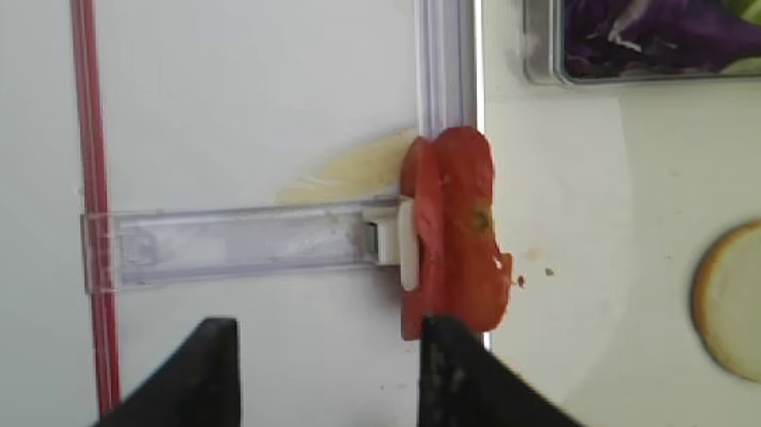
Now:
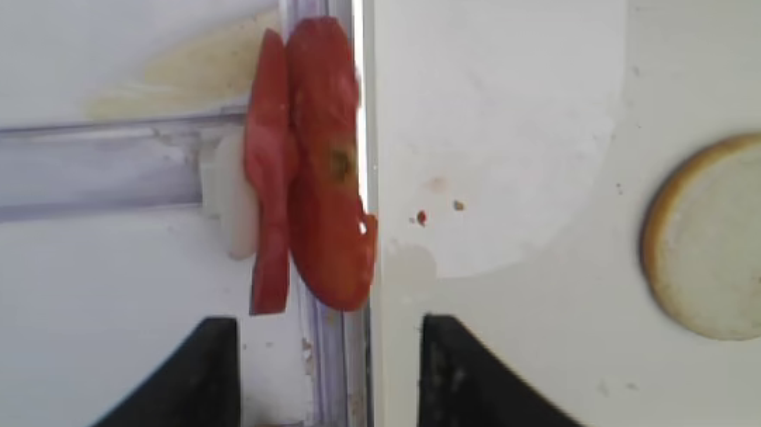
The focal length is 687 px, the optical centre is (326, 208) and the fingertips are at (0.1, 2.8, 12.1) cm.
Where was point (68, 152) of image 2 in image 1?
[263, 227]
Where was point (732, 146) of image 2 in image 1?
[752, 226]
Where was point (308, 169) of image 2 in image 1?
[452, 229]
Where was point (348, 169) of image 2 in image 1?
[487, 224]
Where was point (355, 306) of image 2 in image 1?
[494, 324]
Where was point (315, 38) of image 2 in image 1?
[460, 138]
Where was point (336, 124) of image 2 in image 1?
[479, 192]
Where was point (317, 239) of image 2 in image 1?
[460, 279]
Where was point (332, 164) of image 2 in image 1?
[475, 221]
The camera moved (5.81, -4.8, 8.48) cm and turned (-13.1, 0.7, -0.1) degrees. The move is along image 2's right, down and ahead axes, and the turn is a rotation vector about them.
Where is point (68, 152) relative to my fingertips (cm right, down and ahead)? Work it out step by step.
Match in image 1: (263, 227)
Lens distortion: small
With the camera's turn undone = (263, 227) rotated by (13.1, -0.7, 0.1) degrees = (253, 68)
Disparity in x = 253 - 68 = 185 px
Pixels from centre = 253 - 326 = -73 px
Depth = (focal length * move right - pixels from centre * move ahead) / disparity = (687 * 5.81 - (-73) * 8.48) / 185 = (3991.47 - (-619.04)) / 185 = 4610.51 / 185 = 24.9 cm
Right of the camera = (x - centre x) * depth / focal length = (68 - 326) * 24.9 / 687 = -9.4 cm
Down from the camera = (y - centre y) * depth / focal length = (152 - 208) * 24.9 / 687 = -2.0 cm
From the fingertips = (right, down, depth) - fingertips = (-9.4, -2.0, 24.9) - (0.1, 2.8, 12.1) = (-9.5, -4.8, 12.8) cm
Is that point where the fingertips would close? no
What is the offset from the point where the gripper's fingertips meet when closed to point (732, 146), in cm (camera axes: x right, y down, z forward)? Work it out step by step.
Match in image 1: (752, 226)
Lens distortion: small
With the camera's turn undone = (752, 226) rotated by (13.1, -0.7, 0.1) degrees = (749, 68)
Disparity in y = 68 - 146 = -78 px
Pixels from centre = 68 - 208 = -140 px
Depth = (focal length * move down - pixels from centre * move ahead) / disparity = (687 * (-4.8) - (-140) * 8.48) / (-78) = (-3297.6 - (-1187.2)) / (-78) = -2110.4 / (-78) = 27.1 cm
Right of the camera ≈ 15.8 cm
Down from the camera ≈ -2.4 cm
From the fingertips = (right, down, depth) - fingertips = (15.8, -2.4, 27.1) - (0.1, 2.8, 12.1) = (15.7, -5.2, 15.0) cm
Is that point where the fingertips would close? no
